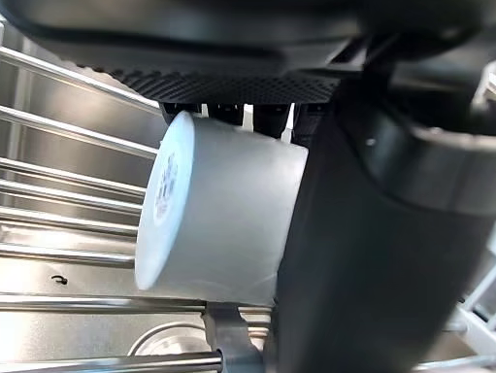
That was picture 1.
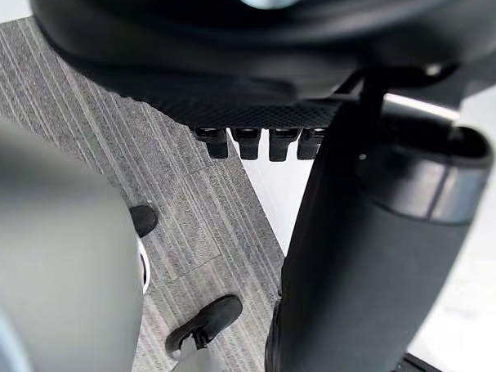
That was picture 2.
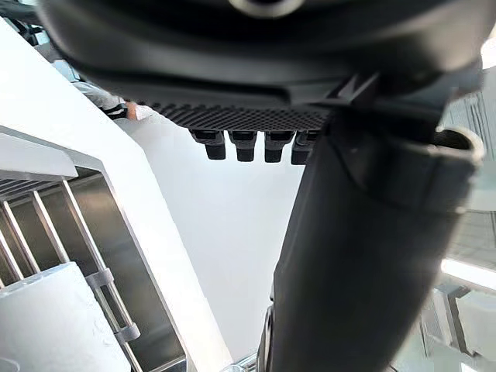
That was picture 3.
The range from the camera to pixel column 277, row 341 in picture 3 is 0.072 metres.
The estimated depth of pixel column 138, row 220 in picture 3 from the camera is 0.501 metres.
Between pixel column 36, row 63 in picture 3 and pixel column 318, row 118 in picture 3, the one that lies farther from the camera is pixel column 36, row 63 in picture 3.
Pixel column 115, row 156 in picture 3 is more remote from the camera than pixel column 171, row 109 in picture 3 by 0.447 metres.
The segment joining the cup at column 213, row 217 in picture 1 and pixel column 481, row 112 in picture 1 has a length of 0.064 metres.
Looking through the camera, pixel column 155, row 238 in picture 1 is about 0.100 metres away.
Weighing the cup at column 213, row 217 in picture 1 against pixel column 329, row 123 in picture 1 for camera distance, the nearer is pixel column 329, row 123 in picture 1.
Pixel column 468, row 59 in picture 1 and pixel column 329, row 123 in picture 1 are 0.024 metres apart.
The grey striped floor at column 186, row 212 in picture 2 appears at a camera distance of 0.585 metres.
